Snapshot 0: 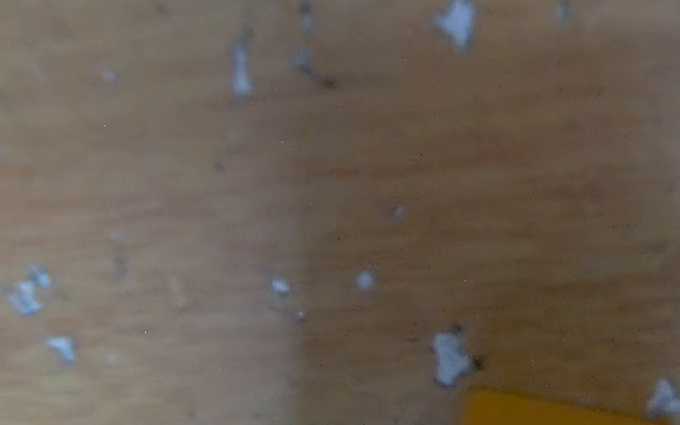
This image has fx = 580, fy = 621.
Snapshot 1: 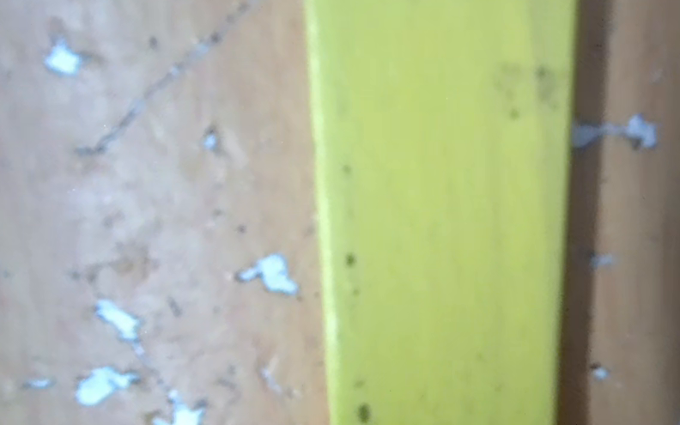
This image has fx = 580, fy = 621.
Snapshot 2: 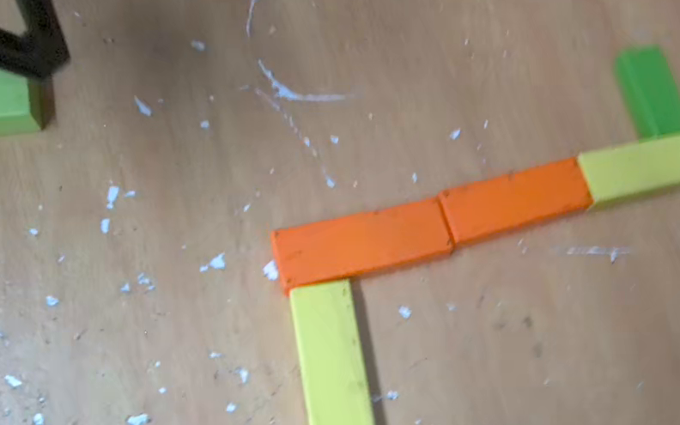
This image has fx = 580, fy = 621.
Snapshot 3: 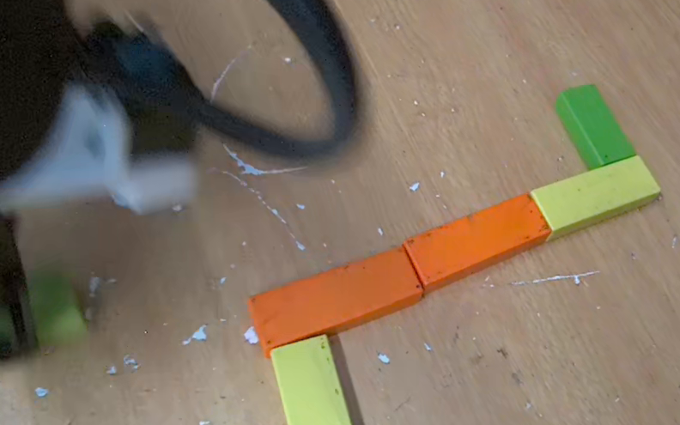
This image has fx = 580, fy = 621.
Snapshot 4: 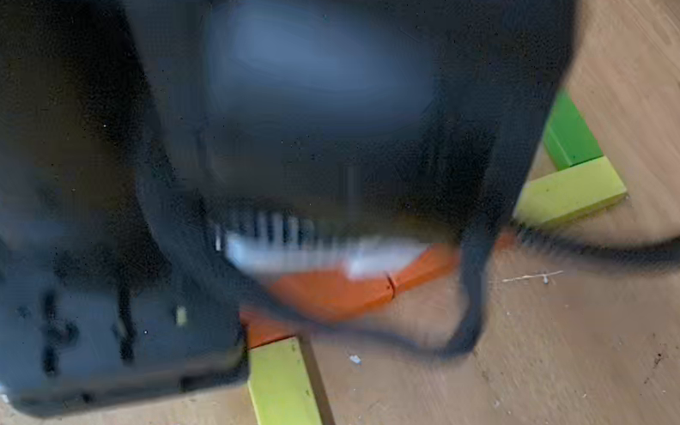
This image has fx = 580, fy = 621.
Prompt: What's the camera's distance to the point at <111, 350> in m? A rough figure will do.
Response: About 0.17 meters.

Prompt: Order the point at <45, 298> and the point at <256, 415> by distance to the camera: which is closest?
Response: The point at <45, 298> is closer to the camera.

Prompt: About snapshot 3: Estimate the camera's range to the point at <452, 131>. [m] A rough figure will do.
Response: 0.39 meters from the camera.

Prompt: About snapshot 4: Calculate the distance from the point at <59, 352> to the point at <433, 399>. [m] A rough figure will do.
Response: Looks like 0.20 meters.

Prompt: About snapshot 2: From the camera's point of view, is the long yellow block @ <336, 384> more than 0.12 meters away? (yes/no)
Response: Yes.

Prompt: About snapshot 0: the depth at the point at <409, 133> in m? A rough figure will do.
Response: It's roughly 0.07 meters from the lens.

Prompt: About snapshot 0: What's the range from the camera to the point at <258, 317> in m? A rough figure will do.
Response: The camera is 0.08 meters from the point at <258, 317>.

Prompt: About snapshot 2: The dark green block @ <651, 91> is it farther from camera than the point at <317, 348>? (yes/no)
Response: Yes.

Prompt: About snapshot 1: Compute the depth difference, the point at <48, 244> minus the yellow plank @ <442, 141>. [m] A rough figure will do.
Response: 0.02 meters farther.

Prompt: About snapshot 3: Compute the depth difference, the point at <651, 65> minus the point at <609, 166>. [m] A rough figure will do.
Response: The point at <651, 65> is farther by 0.07 meters.

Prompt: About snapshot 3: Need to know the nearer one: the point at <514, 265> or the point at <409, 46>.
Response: The nearer one is the point at <514, 265>.

